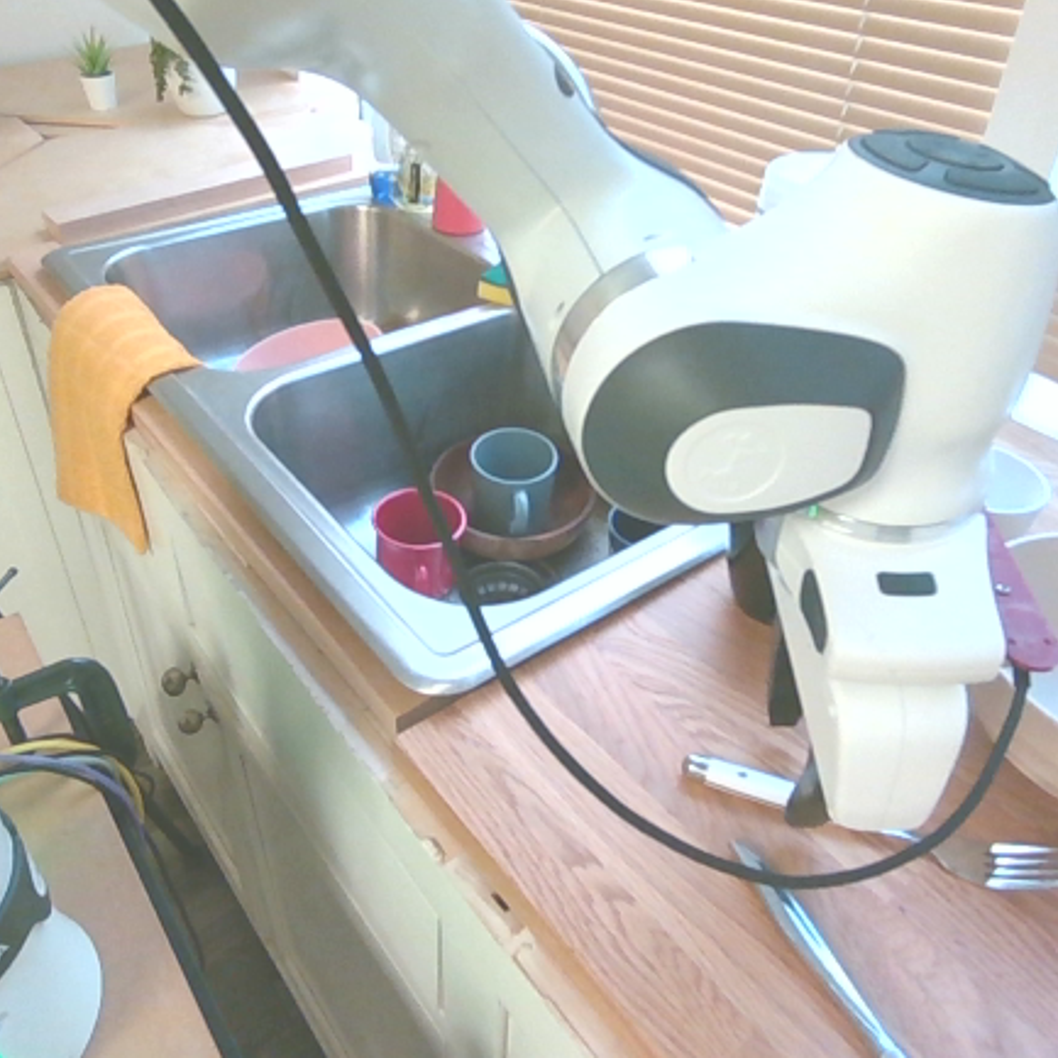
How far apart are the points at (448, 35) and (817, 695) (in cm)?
30.9
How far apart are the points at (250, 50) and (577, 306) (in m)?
0.149
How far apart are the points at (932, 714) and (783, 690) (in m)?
0.182
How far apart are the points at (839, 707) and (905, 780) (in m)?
0.041
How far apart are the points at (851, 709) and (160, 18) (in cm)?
32.8
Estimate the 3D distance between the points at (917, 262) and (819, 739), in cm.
21.2
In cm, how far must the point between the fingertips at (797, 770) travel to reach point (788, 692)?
4.2
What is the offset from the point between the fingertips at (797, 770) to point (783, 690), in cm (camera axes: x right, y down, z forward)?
-0.5, -4.2, 1.0
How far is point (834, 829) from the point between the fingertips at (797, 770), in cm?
4.6
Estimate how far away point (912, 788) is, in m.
0.376
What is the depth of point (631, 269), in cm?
34.3
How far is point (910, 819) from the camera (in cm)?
38.6
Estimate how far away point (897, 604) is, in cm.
36.4
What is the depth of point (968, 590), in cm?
36.5
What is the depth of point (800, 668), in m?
0.453
